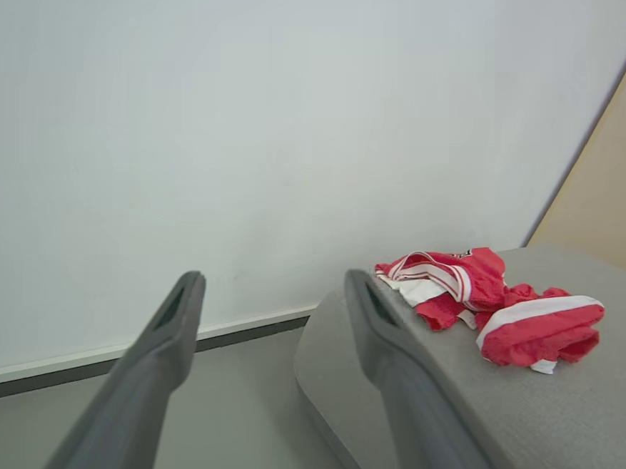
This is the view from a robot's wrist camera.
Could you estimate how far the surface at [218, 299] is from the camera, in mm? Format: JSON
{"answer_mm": 767}
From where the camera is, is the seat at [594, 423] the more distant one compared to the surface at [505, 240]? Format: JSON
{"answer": false}
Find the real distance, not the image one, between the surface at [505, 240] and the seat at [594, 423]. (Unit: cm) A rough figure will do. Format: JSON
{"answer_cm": 122}
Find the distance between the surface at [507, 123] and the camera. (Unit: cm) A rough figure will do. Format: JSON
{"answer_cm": 110}
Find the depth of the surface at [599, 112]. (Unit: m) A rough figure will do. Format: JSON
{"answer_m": 1.47}
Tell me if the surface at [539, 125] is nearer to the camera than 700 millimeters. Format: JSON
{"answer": false}
